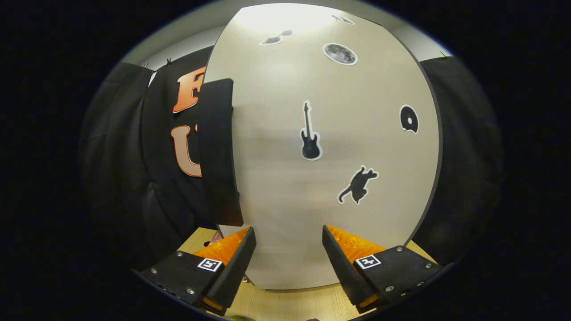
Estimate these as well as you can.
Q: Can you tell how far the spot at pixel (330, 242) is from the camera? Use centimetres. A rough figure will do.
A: roughly 11 centimetres
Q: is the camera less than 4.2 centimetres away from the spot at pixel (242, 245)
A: nope
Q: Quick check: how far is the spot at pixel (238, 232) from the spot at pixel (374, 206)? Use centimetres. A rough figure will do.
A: roughly 18 centimetres
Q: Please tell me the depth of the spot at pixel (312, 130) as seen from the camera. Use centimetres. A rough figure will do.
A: roughly 14 centimetres
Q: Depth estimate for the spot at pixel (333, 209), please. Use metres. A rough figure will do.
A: roughly 0.16 metres
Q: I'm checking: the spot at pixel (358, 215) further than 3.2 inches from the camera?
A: yep
